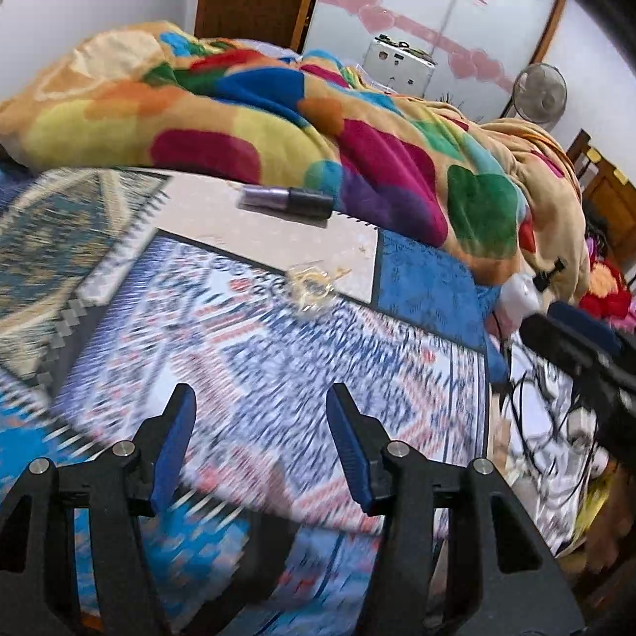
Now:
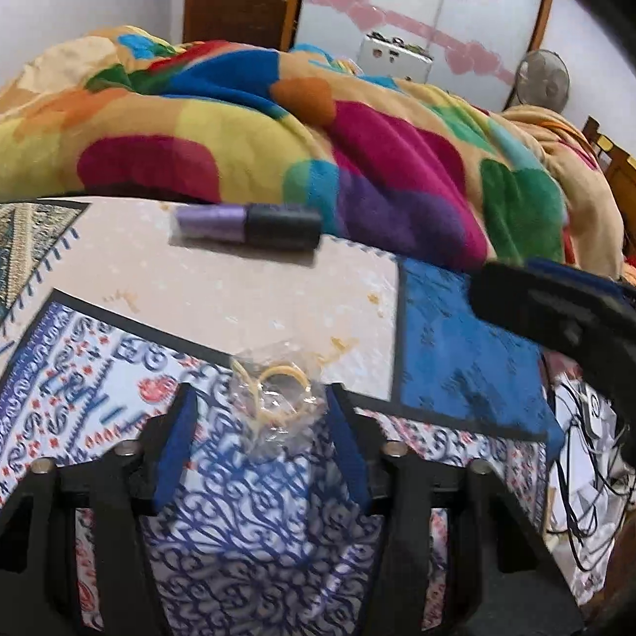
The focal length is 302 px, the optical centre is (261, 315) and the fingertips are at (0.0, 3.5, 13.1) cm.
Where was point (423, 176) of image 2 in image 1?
[403, 177]
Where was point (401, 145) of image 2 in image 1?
[388, 153]
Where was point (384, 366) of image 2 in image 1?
[368, 285]
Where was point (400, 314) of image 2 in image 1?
[378, 260]
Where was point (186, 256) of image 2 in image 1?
[250, 215]
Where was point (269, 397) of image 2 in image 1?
[305, 289]
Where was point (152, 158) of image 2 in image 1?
[214, 149]
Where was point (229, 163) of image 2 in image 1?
[269, 158]
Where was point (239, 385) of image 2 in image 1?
[288, 284]
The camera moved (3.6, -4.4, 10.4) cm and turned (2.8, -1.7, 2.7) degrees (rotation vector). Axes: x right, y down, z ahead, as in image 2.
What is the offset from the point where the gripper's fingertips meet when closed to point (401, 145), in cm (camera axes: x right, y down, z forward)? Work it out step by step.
Same point in image 1: (388, 153)
Lens distortion: too large to triangulate
Depth ≈ 20.9 cm
Right of the camera ≈ 12.0 cm
Down from the camera ≈ -14.7 cm
Offset = (right, down, depth) − fingertips = (12.0, -14.7, 20.9) − (0.0, 3.5, 13.1) = (12.0, -18.2, 7.8) cm
Would the fingertips close on that exact spot? no
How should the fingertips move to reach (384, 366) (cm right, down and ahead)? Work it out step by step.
Same point in image 1: (368, 285)
Lens distortion: too large to triangulate
Depth ≈ 14.2 cm
Right of the camera ≈ 6.2 cm
Down from the camera ≈ 2.6 cm
Offset = (right, down, depth) − fingertips = (6.2, 2.6, 14.2) − (0.0, 3.5, 13.1) = (6.2, -0.9, 1.1) cm
Would the fingertips close on that exact spot? no
